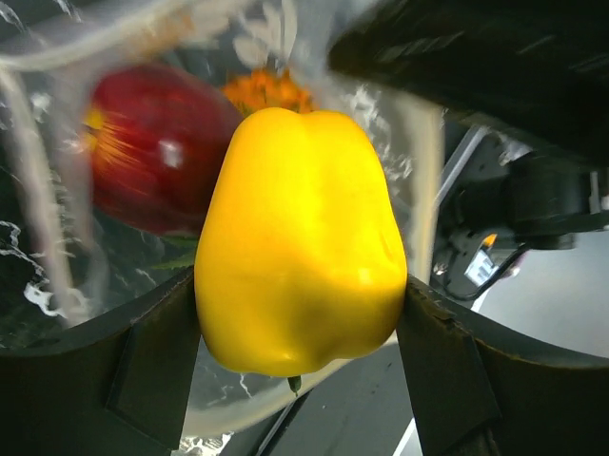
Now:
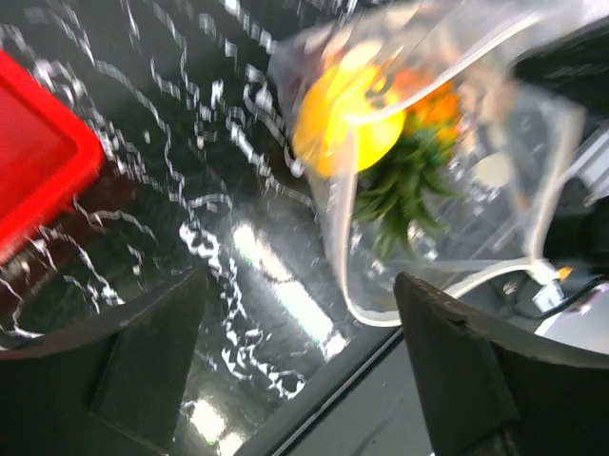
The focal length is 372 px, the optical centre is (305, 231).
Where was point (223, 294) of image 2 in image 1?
hidden
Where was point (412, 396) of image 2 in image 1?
[357, 410]
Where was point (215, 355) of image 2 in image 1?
hidden
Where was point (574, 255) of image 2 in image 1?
[497, 226]
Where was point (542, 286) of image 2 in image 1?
[473, 256]
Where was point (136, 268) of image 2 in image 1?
out of view
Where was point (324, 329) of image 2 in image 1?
hidden
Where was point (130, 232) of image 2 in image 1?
out of view
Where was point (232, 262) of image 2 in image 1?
hidden
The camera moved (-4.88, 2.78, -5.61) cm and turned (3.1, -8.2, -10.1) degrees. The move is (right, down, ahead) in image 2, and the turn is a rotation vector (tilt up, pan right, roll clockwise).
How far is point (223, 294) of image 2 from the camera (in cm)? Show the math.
Match in image 1: hidden, so can't triangulate
Depth by eye ≈ 36.2 cm
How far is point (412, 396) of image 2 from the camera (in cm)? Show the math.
Match in image 1: (357, 410)
Lens distortion: small
With the camera's turn undone = (357, 410) rotated by (-3.1, 8.2, 10.1) degrees = (379, 452)
Parallax in y = 452 − 396 = 56 px
Pixels from centre = 452 − 231 = 221 px
Depth = (focal length × move down − pixels from centre × move ahead) / parallax = (372 × 2.78 − 221 × (-5.61)) / 56 = (1034.16 − (-1239.81)) / 56 = 2273.97 / 56 = 40.6 cm
